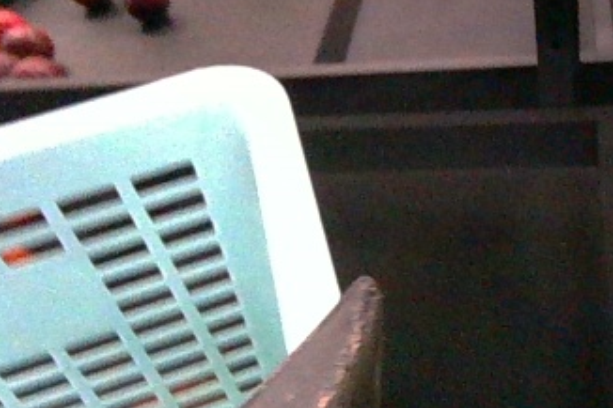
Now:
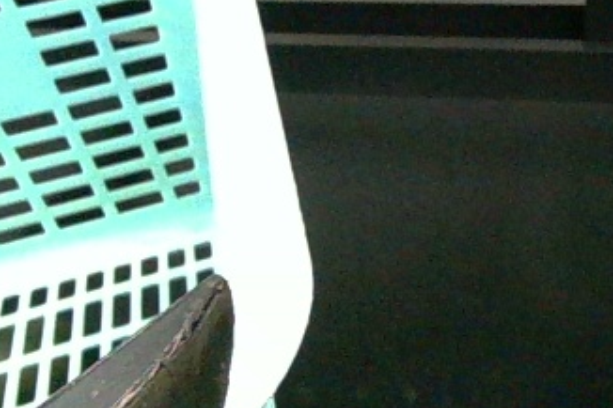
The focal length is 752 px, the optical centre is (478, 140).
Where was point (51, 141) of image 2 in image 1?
[115, 355]
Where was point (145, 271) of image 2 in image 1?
out of view
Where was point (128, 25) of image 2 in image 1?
[192, 249]
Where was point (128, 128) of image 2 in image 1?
[193, 340]
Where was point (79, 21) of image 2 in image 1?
[143, 251]
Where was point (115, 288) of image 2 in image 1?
out of view
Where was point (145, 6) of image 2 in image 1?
[209, 230]
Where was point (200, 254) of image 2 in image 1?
out of view
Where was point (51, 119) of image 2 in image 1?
[115, 335]
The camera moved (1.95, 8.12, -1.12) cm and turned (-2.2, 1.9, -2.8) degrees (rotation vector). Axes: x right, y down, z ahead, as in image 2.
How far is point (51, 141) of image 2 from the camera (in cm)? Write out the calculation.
Match in image 1: (115, 355)
Lens distortion: small
Without the rotation = (115, 355) rotated by (2.2, -1.9, 2.8) degrees = (78, 309)
Shift in y = 309 − 141 = 168 px
Pixels from centre = 309 − 140 = 169 px
Depth = (focal length × move down − pixels from centre × move ahead) / shift = (752 × 8.12 − 169 × (-1.12)) / 168 = (6106.24 − (-189.28)) / 168 = 6295.52 / 168 = 37.5 cm
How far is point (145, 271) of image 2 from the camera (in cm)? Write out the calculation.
Match in image 1: out of view, so can't triangulate
Estimated depth ≈ 39.6 cm
